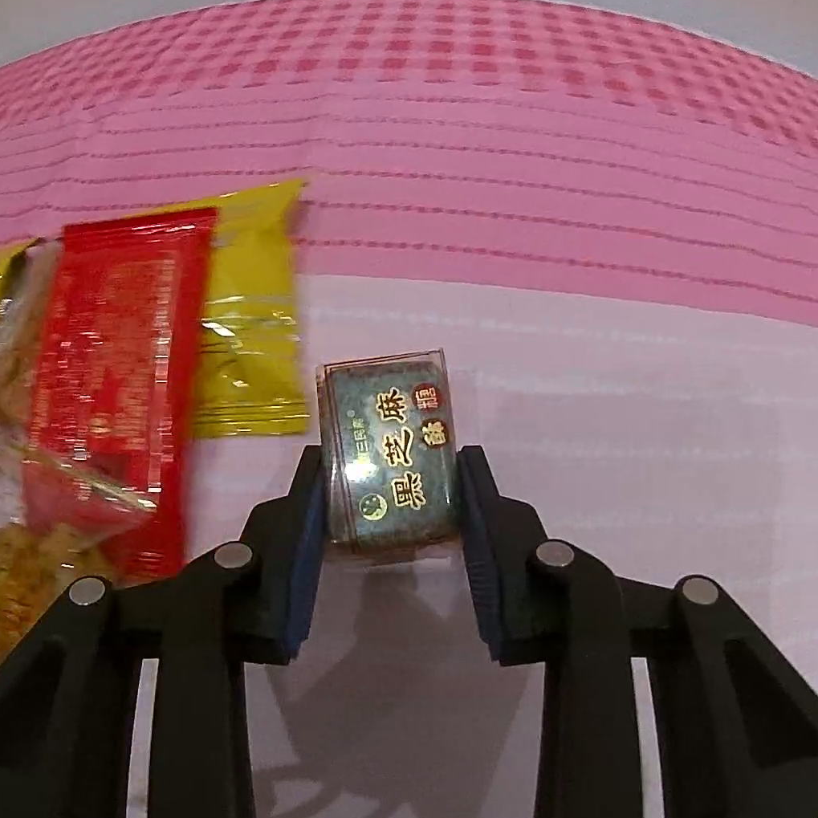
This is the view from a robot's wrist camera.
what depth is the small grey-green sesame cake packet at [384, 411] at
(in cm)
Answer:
Roughly 11.3cm from the viewpoint.
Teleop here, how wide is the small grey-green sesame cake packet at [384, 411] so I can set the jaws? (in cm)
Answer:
The small grey-green sesame cake packet at [384, 411]: about 2.9cm.
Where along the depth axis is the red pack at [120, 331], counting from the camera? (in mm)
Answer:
127mm.
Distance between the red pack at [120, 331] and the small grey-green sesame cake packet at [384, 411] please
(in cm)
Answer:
Approximately 7.9cm.
